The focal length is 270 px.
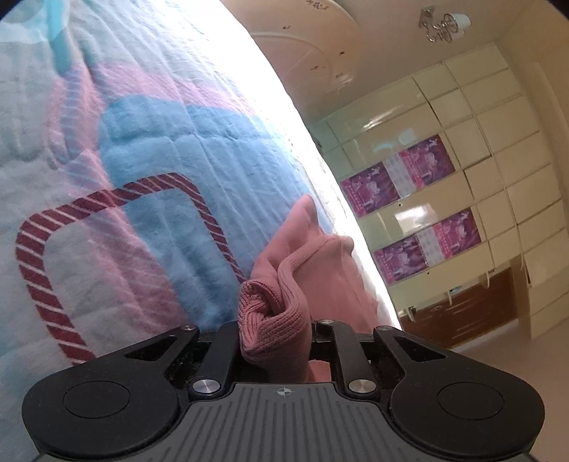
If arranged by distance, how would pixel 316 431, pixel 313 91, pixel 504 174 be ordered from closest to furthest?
pixel 316 431, pixel 313 91, pixel 504 174

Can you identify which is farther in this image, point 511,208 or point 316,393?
point 511,208

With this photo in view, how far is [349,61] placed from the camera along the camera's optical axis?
1132 millimetres

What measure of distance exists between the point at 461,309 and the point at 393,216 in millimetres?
1631

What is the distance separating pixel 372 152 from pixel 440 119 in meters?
0.723

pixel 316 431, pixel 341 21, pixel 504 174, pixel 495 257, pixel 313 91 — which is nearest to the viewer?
pixel 316 431

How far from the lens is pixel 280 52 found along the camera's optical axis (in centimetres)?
83.9

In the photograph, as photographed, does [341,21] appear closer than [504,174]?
Yes

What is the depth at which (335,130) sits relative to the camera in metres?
2.178

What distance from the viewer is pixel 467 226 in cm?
207.3

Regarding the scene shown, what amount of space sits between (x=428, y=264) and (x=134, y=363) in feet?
8.806

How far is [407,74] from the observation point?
1.766 m

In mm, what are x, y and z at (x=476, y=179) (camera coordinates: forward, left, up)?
(1900, -1730, 615)

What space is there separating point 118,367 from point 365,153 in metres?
2.403

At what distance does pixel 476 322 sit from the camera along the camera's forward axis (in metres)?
2.679

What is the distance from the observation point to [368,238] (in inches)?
95.22

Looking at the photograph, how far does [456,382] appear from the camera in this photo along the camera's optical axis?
5.5 centimetres

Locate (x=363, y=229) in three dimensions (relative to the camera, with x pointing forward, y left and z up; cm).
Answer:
(240.4, -72.3, 16.5)

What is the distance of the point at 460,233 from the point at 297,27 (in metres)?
2.234

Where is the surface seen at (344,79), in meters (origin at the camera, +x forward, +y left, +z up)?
(1.373, -0.360, 1.028)

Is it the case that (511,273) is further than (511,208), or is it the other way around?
(511,273)

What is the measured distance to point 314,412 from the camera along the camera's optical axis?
0.054m

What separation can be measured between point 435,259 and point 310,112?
175.6cm
